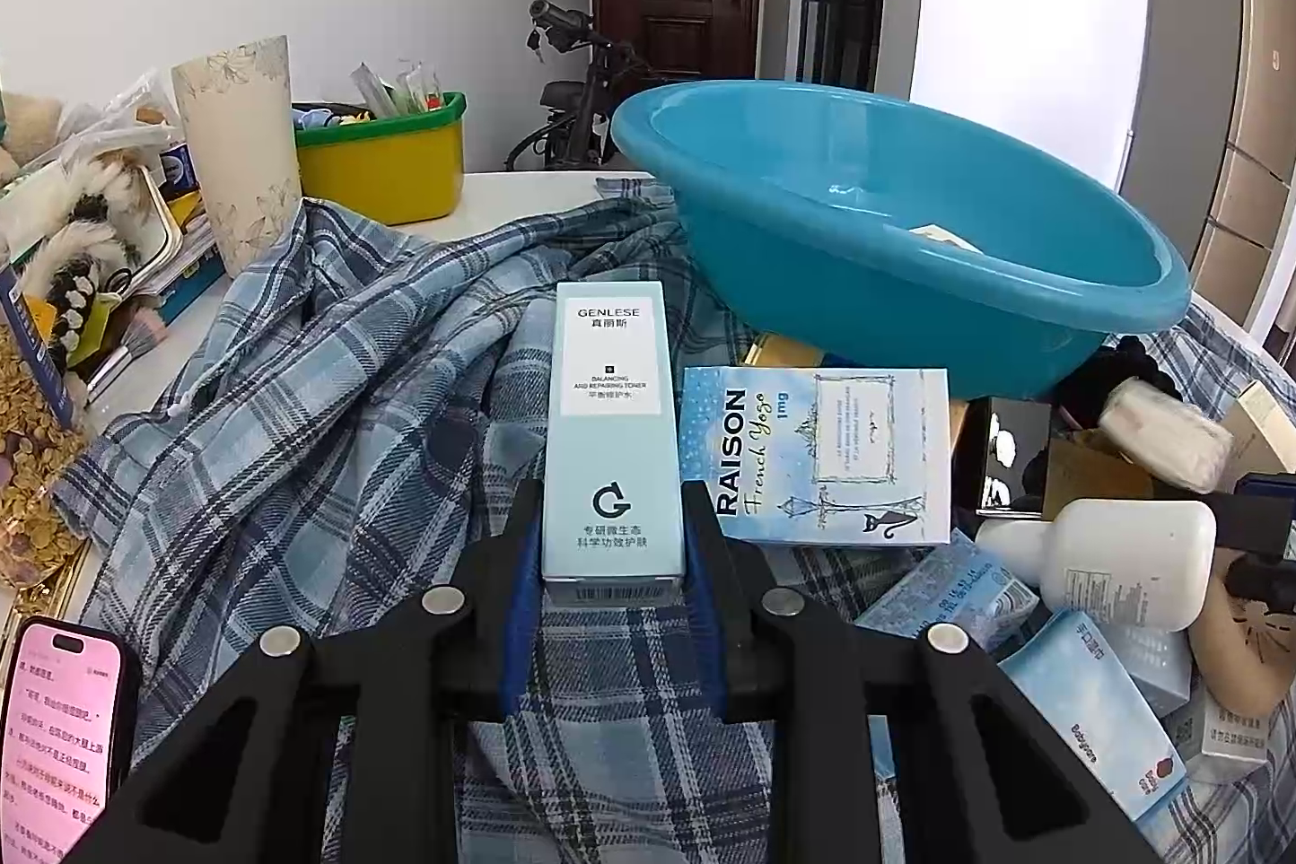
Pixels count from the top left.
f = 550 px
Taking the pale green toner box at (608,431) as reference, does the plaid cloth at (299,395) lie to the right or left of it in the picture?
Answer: Left
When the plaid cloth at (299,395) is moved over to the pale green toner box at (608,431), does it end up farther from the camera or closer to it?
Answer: Closer
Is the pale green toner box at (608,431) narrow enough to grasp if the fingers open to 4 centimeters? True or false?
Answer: True
